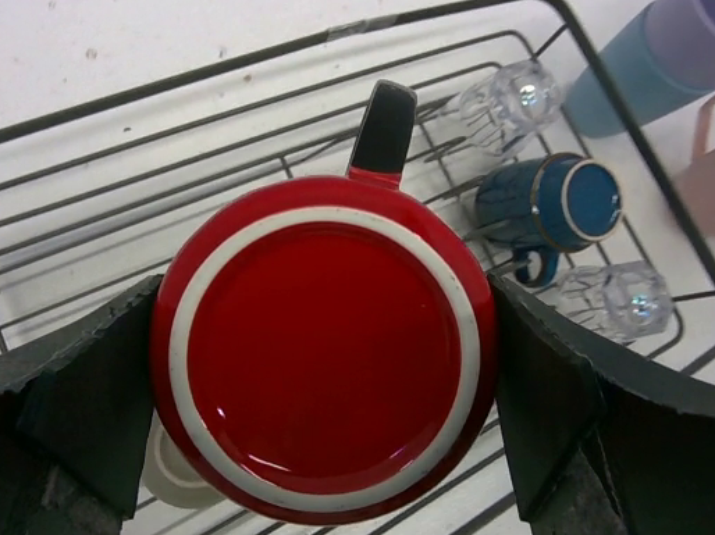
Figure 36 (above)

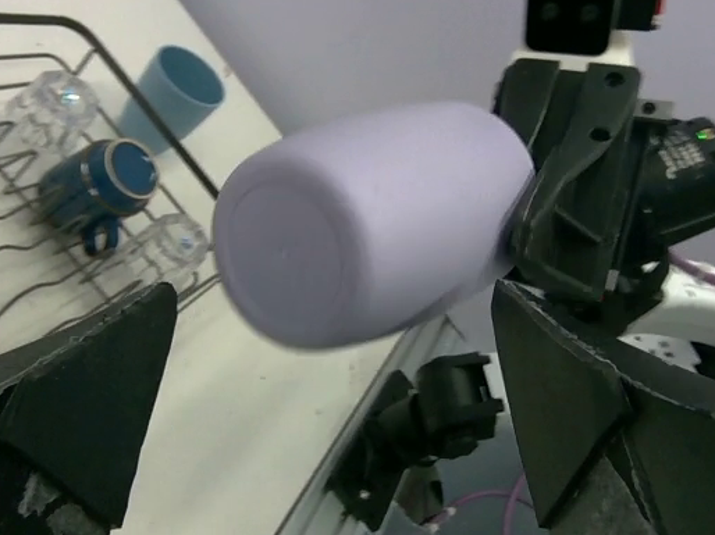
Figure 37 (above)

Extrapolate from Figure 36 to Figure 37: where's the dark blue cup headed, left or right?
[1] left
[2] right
1
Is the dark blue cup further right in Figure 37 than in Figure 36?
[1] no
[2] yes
1
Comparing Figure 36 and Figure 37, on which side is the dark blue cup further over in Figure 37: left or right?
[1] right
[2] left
2
